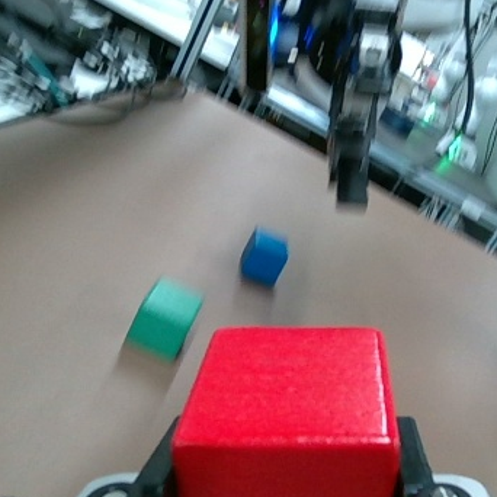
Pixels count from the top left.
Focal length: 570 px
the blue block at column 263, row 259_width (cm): 5.4
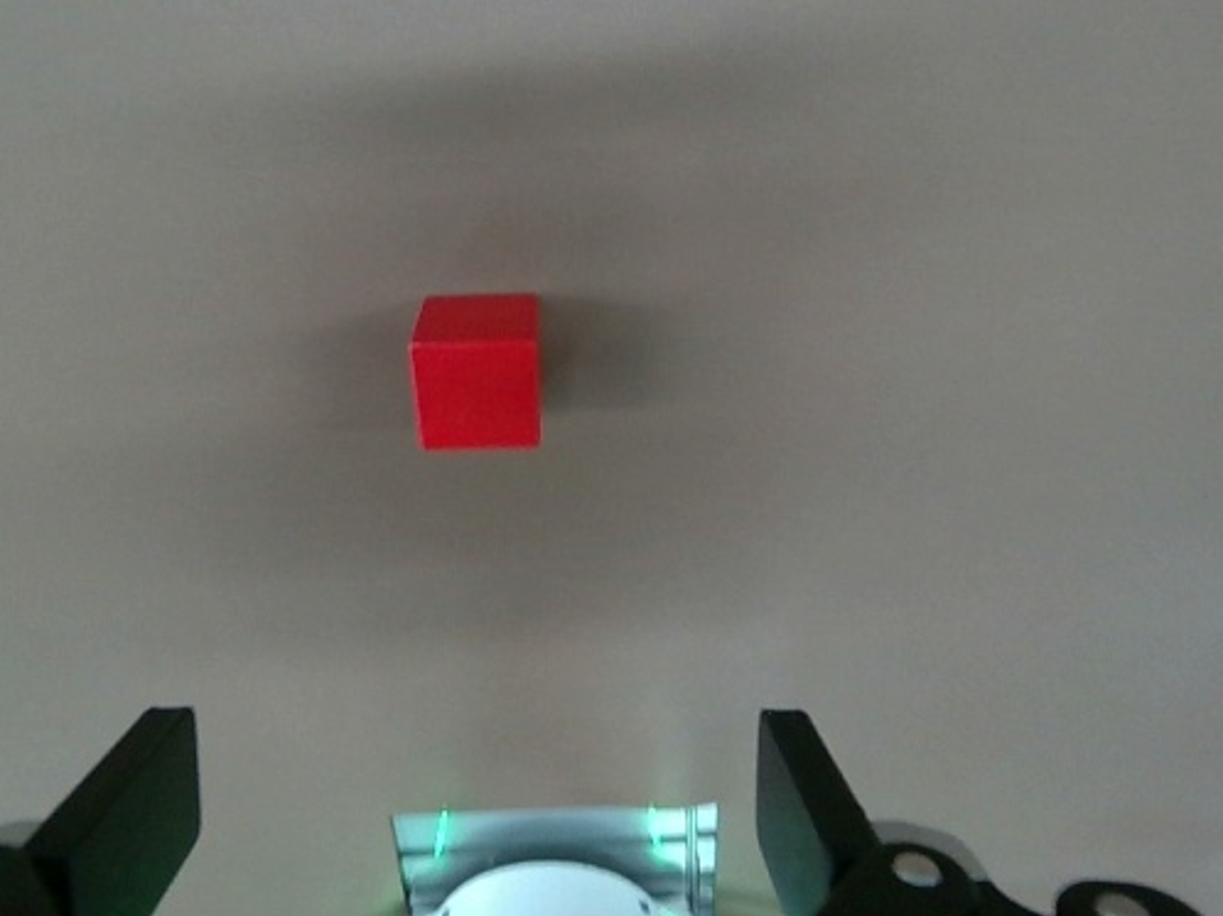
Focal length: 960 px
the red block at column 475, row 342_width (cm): 4.9
